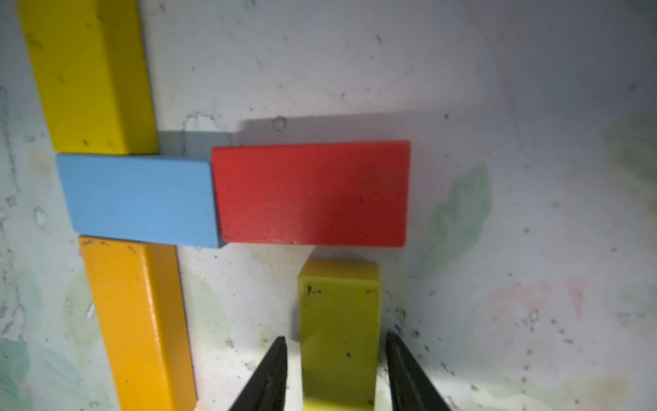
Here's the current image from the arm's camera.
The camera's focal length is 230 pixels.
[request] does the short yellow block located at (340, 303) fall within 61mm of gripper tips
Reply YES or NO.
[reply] YES
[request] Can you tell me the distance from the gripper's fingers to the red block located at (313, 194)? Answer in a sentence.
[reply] The red block located at (313, 194) sits 2.4in from the gripper's fingertips.
